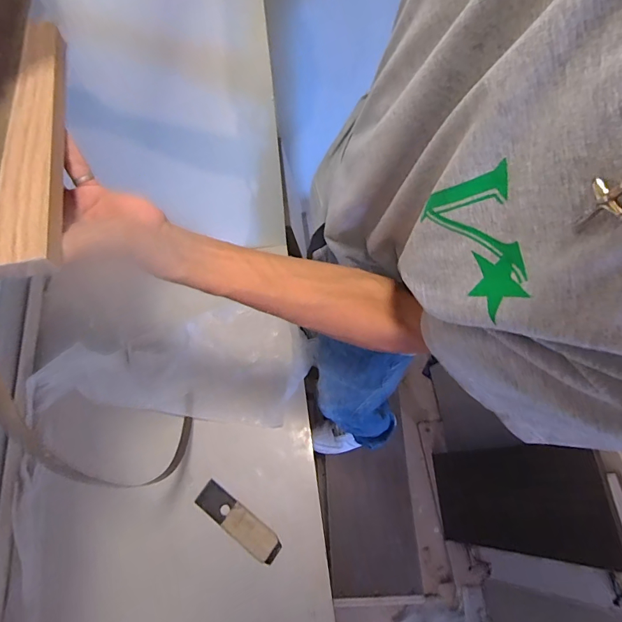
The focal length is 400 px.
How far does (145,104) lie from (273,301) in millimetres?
419

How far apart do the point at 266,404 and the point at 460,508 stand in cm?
109.5

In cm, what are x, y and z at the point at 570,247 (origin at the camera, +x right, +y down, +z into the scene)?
(11.4, -2.8, 17.4)

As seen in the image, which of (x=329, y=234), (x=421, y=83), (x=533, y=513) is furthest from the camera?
(x=533, y=513)

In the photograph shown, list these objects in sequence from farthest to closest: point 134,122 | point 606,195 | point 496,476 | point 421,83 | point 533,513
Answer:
point 496,476 > point 533,513 > point 134,122 > point 421,83 > point 606,195

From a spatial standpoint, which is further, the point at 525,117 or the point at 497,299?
the point at 497,299

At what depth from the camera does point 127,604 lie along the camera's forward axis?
0.705 m

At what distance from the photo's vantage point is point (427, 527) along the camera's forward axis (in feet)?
5.078

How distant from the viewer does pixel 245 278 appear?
1.140 ft

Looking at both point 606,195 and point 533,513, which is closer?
point 606,195

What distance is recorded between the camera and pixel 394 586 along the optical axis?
1.144m

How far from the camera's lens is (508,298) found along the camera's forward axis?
0.697 ft

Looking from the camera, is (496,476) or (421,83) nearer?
(421,83)

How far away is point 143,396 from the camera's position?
0.790 meters

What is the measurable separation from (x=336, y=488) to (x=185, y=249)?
46.31 inches

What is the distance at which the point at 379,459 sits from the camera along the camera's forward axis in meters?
1.351

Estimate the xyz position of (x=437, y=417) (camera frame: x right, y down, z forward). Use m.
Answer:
(0.537, 0.450, 1.688)

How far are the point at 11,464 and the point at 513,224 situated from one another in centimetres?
95.0

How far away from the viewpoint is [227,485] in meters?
0.773

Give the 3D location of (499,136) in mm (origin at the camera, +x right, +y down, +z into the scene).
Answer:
(87, -81, 184)

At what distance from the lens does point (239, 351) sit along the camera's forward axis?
836 millimetres

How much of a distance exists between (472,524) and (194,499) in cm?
110.8
